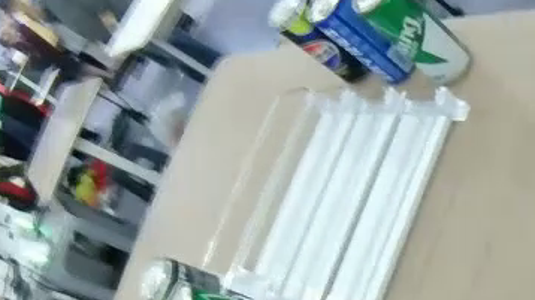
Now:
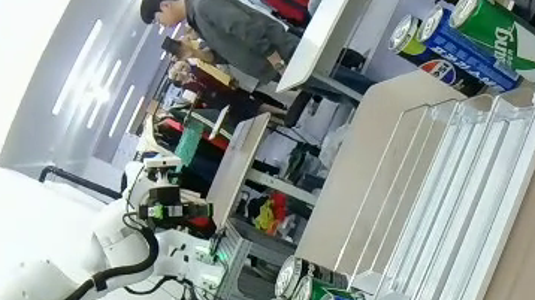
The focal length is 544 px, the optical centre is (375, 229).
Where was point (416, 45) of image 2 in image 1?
[303, 25]
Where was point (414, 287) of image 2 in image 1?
[295, 289]
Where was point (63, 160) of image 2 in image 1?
out of view
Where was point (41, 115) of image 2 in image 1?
out of view
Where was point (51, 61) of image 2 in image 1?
out of view
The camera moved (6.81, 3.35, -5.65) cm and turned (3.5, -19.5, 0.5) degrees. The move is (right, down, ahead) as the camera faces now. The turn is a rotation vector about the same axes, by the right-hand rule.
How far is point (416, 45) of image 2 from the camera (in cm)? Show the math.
Match in image 1: (303, 25)
Lens distortion: too large to triangulate
Estimated depth ≈ 64.9 cm
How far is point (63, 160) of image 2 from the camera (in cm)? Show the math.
Match in image 1: out of view, so can't triangulate
Estimated depth ≈ 470.8 cm
